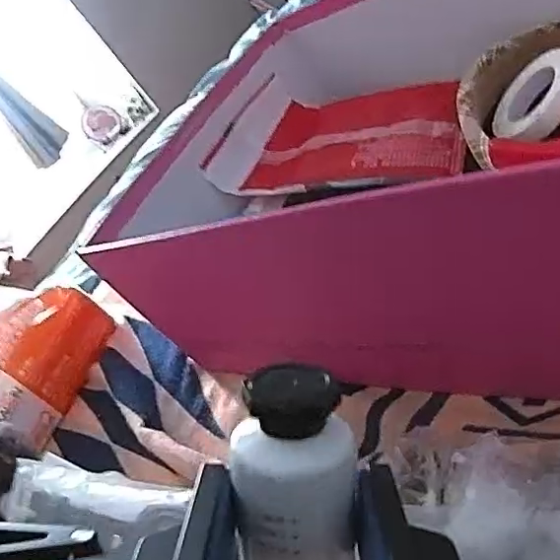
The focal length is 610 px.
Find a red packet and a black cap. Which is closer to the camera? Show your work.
Red packet: at (366, 147), depth ~ 34.3 cm
Black cap: at (292, 393), depth ~ 10.8 cm
Compare the depths: 10.8 < 34.3
Closer: black cap
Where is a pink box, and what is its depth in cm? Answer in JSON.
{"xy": [464, 295], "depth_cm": 18.8}
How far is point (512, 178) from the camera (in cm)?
14.0
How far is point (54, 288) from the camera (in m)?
0.460
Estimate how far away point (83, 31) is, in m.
2.272
